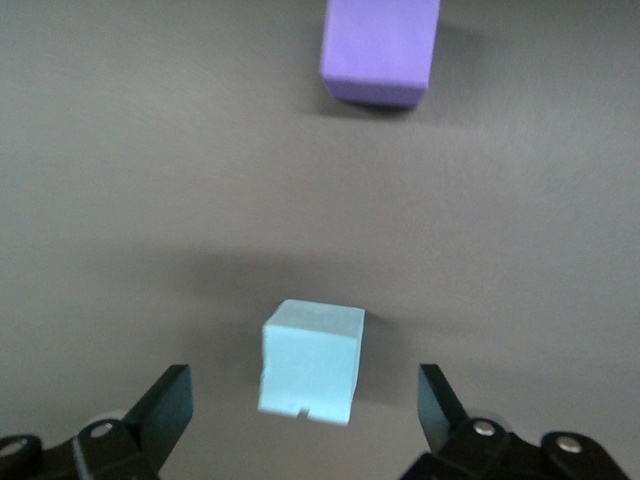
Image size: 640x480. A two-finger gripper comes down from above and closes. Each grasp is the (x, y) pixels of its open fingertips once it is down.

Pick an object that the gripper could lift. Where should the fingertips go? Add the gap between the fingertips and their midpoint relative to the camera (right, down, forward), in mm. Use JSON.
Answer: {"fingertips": [[260, 345], [371, 363]], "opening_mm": 79, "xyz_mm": [-5, 79, 271]}

